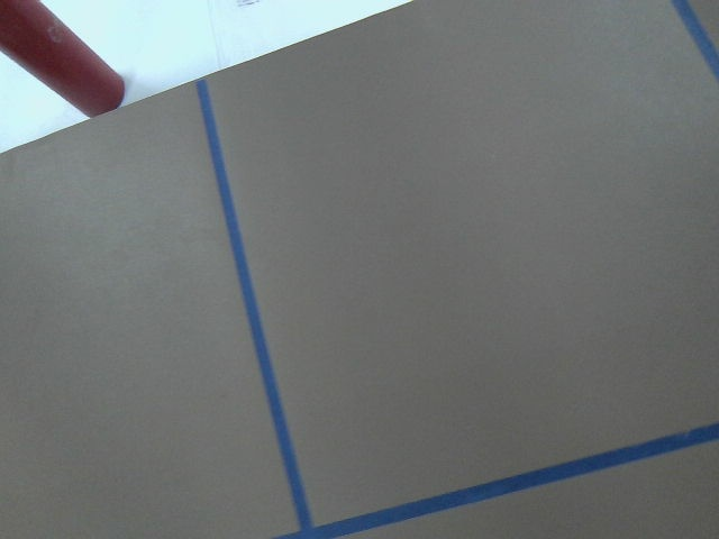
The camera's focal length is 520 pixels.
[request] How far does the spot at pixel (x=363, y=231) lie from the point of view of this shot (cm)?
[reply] 41 centimeters from the camera.
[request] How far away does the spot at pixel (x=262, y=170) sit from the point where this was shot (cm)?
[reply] It's roughly 44 centimeters from the lens.
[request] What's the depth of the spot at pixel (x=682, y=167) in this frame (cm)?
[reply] Close to 37 centimeters.
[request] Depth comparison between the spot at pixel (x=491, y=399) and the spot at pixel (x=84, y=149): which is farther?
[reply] The spot at pixel (x=84, y=149), it's more distant.
